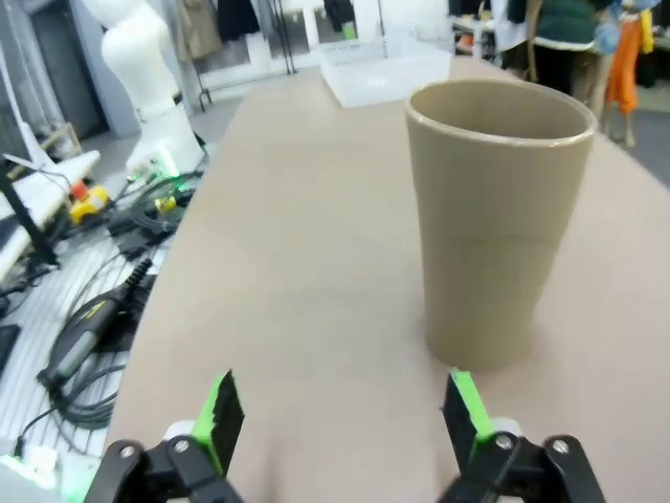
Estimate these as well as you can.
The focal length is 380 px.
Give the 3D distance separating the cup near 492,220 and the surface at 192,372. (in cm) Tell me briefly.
A string stretched from the cup near 492,220 to the surface at 192,372 would measure 22.1 cm.

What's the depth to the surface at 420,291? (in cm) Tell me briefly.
Along the camera's viewing axis, the surface at 420,291 is 28.2 cm out.

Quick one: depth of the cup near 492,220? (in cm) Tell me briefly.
The estimated depth of the cup near 492,220 from the camera is 14.0 cm.

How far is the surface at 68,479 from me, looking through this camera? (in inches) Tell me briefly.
Relative to the camera, the surface at 68,479 sits at a depth of 12.0 in.

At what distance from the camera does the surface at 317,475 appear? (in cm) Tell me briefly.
The distance between the lens and the surface at 317,475 is 19.0 cm.

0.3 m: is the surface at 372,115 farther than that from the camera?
yes

